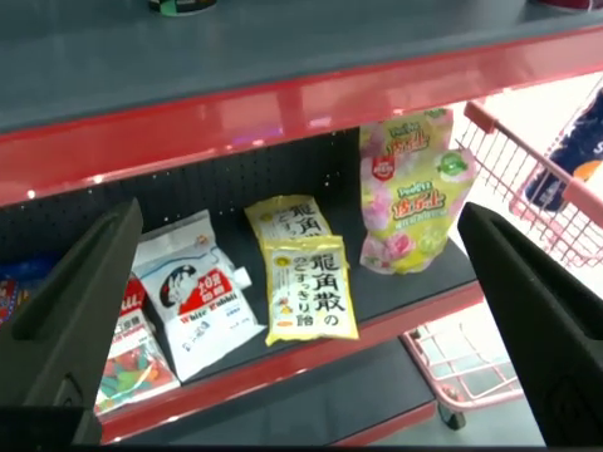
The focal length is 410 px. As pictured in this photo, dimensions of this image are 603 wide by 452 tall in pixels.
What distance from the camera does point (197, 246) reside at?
0.642 metres

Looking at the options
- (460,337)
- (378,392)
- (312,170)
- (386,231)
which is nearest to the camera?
(386,231)

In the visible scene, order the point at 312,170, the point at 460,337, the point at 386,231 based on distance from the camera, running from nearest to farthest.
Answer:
1. the point at 386,231
2. the point at 312,170
3. the point at 460,337

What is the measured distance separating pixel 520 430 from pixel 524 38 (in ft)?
3.326

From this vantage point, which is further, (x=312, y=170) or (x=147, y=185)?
(x=312, y=170)

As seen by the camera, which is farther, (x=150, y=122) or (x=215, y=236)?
(x=215, y=236)

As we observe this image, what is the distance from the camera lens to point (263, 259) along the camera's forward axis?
0.690 meters

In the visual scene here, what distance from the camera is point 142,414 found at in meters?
0.526

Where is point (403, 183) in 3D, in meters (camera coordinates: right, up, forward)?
(0.147, 0.059, 0.606)

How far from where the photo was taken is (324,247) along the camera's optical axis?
69.3cm

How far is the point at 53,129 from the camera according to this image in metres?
0.242

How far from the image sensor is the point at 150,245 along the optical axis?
2.031ft

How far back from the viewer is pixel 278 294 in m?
0.620

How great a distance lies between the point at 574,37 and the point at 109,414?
2.099ft

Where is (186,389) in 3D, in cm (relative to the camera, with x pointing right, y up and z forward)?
(-15.5, -22.3, 54.4)

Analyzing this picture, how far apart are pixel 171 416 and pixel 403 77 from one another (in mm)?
505

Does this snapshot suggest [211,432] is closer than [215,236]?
No

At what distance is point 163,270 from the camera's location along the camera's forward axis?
60.4cm

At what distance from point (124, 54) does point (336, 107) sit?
16.4 cm

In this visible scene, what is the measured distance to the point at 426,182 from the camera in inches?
24.04

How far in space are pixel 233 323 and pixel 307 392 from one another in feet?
1.431

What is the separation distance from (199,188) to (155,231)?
0.338 ft

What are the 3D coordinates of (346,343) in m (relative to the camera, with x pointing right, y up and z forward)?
(0.066, -0.177, 0.619)
